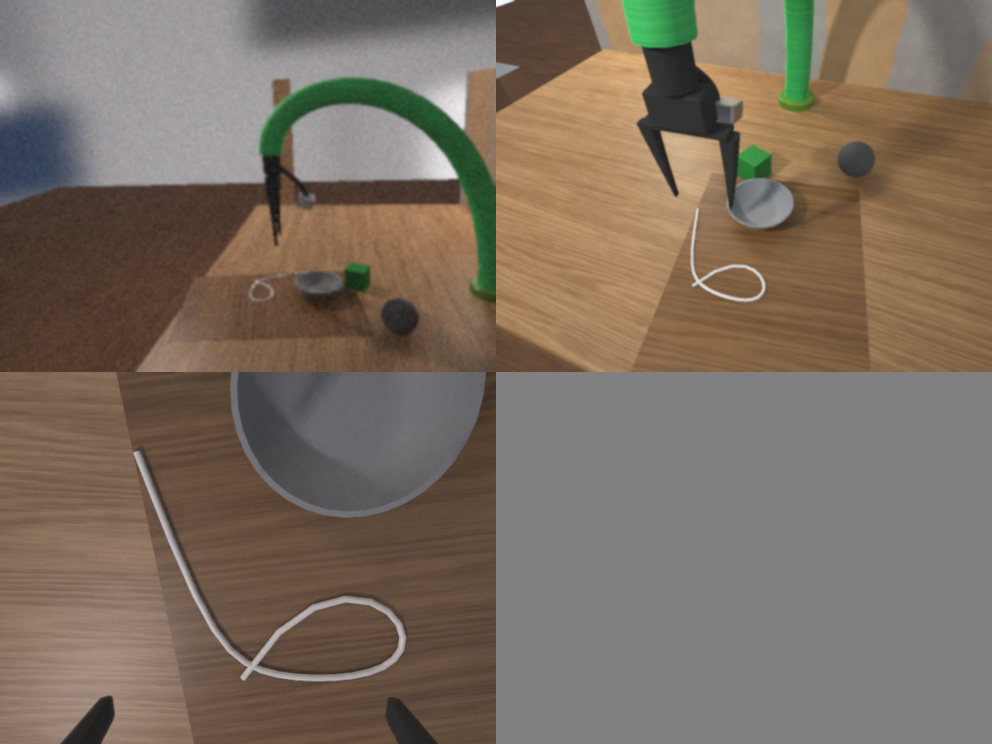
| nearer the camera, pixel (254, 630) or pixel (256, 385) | Pixel (256, 385) |
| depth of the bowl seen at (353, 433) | 7.3 inches |
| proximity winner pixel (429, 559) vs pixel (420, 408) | Pixel (420, 408) |
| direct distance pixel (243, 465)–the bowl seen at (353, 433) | 2.4 inches |
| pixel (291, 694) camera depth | 9.1 inches |
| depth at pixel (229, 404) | 7.3 inches |
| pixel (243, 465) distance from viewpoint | 7.6 inches |
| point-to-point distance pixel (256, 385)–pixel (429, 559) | 5.4 inches |
